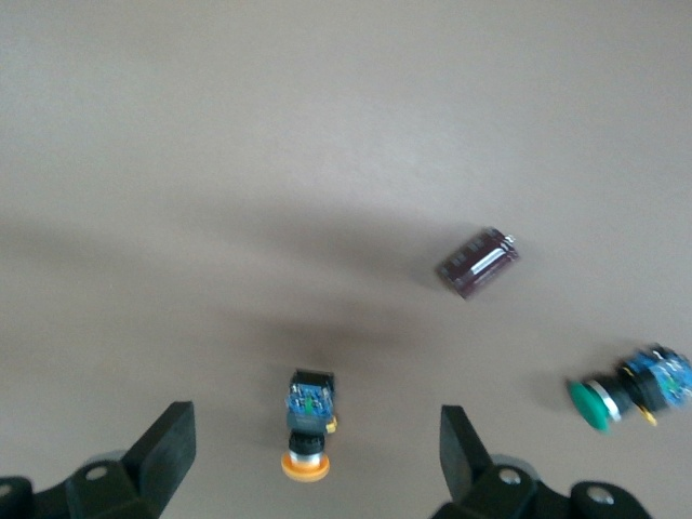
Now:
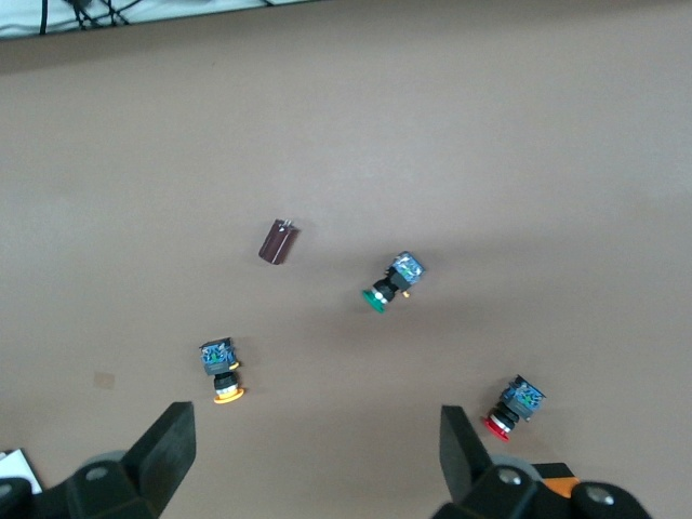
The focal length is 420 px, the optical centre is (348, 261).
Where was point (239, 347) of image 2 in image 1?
[342, 393]
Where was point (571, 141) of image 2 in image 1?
out of view
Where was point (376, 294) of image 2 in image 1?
[606, 400]
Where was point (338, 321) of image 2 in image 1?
[510, 409]
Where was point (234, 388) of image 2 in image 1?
[317, 458]
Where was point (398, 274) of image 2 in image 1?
[653, 383]
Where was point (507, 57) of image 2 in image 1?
out of view
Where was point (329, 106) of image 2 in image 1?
[646, 78]
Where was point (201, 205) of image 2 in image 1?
[372, 160]
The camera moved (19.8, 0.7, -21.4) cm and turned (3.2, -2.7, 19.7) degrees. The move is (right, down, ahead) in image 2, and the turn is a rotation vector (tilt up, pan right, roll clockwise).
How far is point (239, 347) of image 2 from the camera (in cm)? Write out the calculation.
Match in image 1: (342, 393)
Lens distortion: small
With the camera's turn undone = (342, 393) rotated by (-3.2, 2.7, -19.7) degrees = (411, 410)
Parallax in x = 411 - 239 = 172 px
Pixels from centre = 411 - 348 = 63 px
Depth = (focal length · move right - pixels from centre · move ahead) / parallax = (420 · 19.8 - 63 · (-21.4)) / 172 = (8316 - (-1348.2)) / 172 = 9664.2 / 172 = 56.2 cm
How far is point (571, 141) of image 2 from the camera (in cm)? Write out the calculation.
Match in image 1: out of view, so can't triangulate
Depth by eye ≈ 49.8 cm
